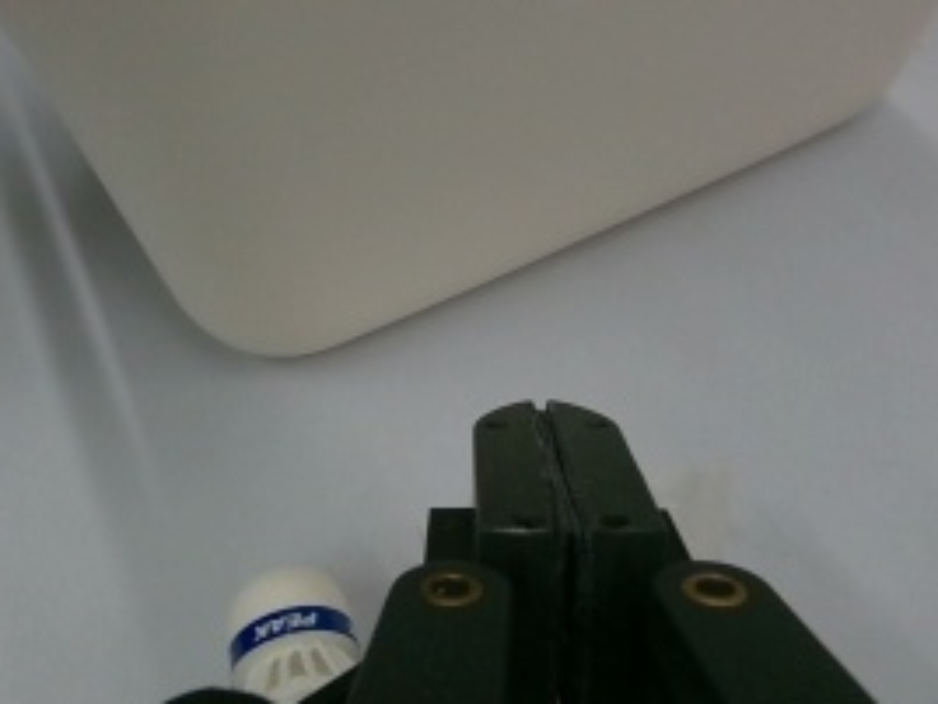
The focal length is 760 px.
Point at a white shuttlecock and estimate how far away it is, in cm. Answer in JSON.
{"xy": [292, 642], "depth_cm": 14.6}
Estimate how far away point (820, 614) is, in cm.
17.2
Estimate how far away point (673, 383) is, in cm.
20.5
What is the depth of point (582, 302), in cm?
22.0
